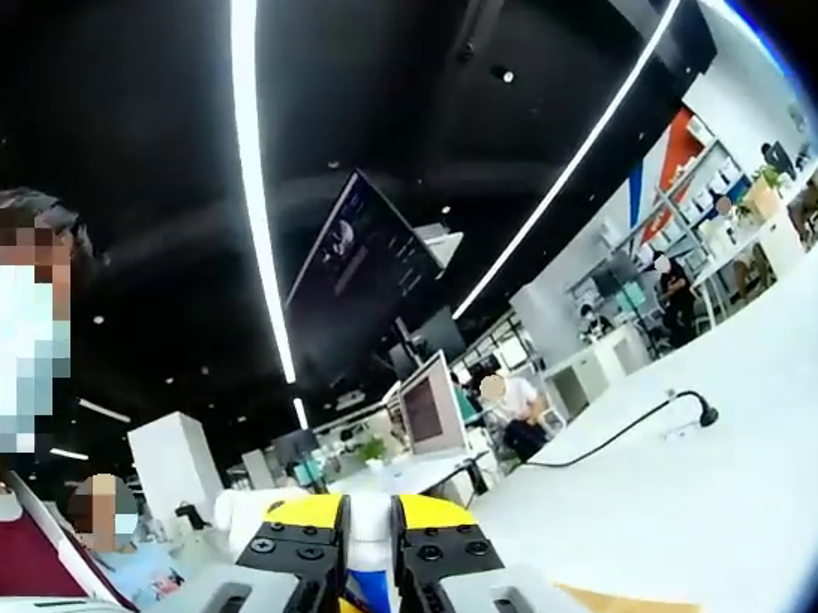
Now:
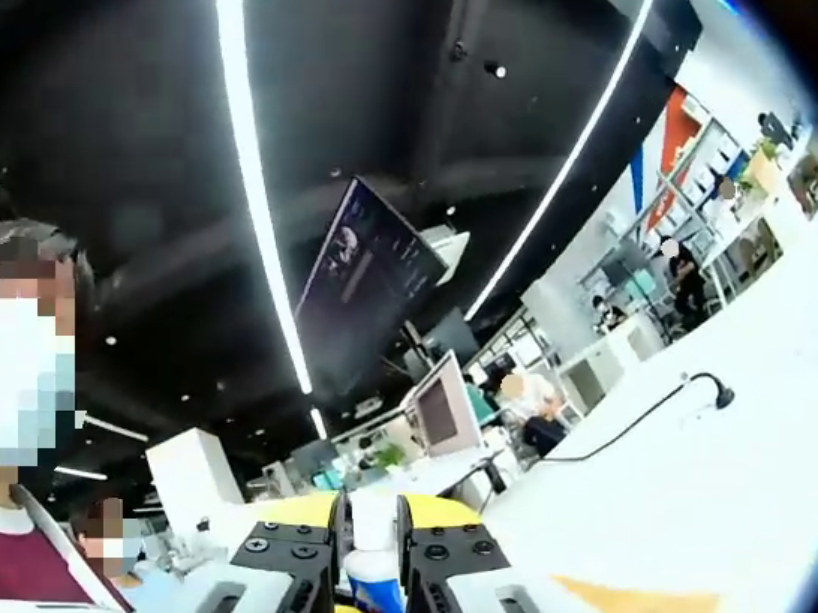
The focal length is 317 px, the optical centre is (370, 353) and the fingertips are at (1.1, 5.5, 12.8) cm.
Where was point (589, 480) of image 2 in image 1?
[570, 486]
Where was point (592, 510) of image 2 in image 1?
[568, 516]
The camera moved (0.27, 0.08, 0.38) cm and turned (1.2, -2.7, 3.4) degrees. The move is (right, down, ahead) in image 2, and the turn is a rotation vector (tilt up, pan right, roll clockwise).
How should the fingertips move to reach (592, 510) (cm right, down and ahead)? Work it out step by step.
Match in image 1: (568, 516)
Lens distortion: too large to triangulate
Estimated depth ≈ 17.5 cm
Right of the camera ≈ 16.9 cm
Down from the camera ≈ 11.9 cm
Offset = (right, down, depth) − fingertips = (16.9, 11.9, 17.5) − (1.1, 5.5, 12.8) = (15.8, 6.4, 4.7) cm
Would the fingertips close on that exact spot? no
